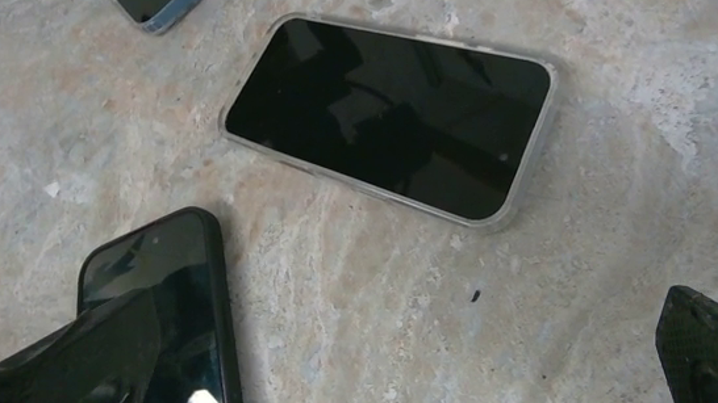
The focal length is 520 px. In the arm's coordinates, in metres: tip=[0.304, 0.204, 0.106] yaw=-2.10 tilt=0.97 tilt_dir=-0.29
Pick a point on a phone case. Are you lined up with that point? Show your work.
Phone case: at (500, 219)
Going straight down, the gripper lands at: (502, 350)
Error right in the image: about 0.005 m
Error up in the image: about 0.042 m
Image right, in the arm's axes = (cos(yaw), sin(yaw)) = (cos(-2.10), sin(-2.10)) = (-0.505, -0.863)
Image up, in the arm's axes = (-sin(yaw), cos(yaw)) = (0.863, -0.505)
Move = error right * image right + error up * image up = 0.005 * (-0.505, -0.863) + 0.042 * (0.863, -0.505) = (0.034, -0.026) m
Target = tip + move = (0.304, 0.204) + (0.034, -0.026) = (0.338, 0.178) m
Length of the move = sqrt(0.034^2 + (-0.026)^2) = 0.043 m
Lined up (within 0.02 m)? 0.043 >= 0.02, so no
